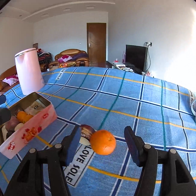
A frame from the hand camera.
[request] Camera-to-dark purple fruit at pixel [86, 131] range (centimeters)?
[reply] 16.2
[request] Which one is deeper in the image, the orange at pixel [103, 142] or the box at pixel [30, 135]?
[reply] box
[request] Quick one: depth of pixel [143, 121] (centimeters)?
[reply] 21.2
